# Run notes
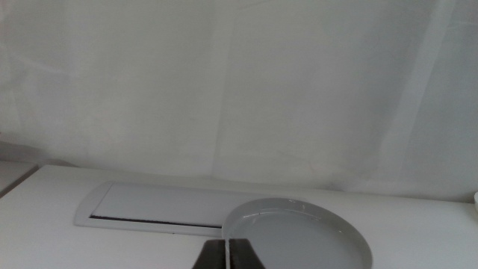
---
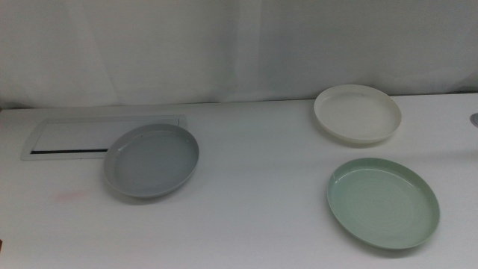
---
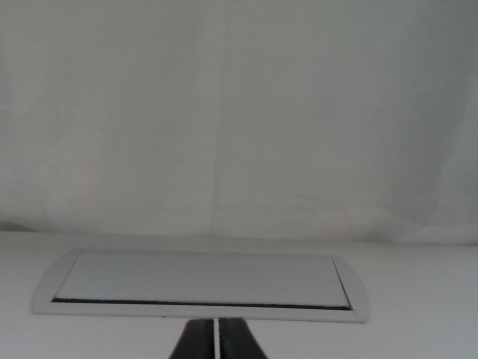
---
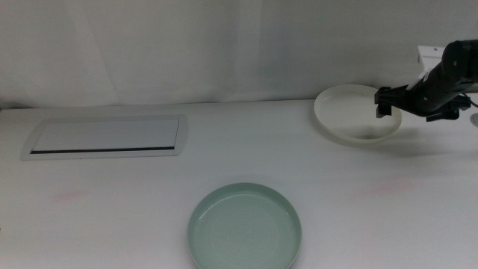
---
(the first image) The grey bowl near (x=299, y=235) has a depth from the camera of four hundred fifty-eight millimetres.
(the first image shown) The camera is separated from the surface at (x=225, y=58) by five hundred five millimetres.
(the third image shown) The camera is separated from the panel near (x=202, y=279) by four hundred ninety-three millimetres.
